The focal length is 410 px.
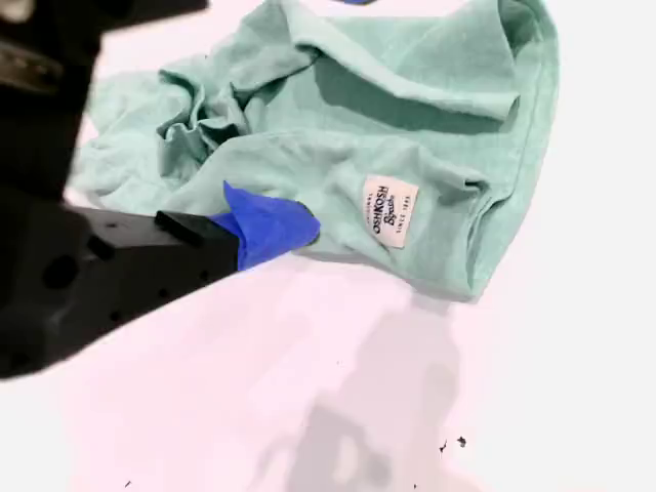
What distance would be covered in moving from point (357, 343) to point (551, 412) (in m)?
0.076

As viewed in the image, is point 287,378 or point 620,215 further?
point 287,378

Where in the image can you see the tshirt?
(410, 122)

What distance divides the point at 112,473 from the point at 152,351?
0.076m

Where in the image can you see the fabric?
(391, 211)

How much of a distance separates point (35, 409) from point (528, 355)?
12.09 inches

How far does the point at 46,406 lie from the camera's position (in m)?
0.265

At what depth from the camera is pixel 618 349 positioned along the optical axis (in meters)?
0.131

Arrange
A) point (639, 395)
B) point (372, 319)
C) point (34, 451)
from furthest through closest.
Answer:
point (34, 451)
point (372, 319)
point (639, 395)

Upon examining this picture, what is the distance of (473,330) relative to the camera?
0.502 ft

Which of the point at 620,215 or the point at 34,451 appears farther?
the point at 34,451

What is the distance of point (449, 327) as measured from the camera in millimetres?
157

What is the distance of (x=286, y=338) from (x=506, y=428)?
10.1 centimetres

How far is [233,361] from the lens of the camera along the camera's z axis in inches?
8.16

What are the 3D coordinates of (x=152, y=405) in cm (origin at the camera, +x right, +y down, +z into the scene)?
(-10.1, 8.7, 22.6)

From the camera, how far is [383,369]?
0.546 ft

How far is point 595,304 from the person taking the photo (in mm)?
136

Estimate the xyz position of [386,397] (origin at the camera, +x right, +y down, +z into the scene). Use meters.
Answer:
(0.023, 0.059, 0.163)

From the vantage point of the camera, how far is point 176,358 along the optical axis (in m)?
0.223
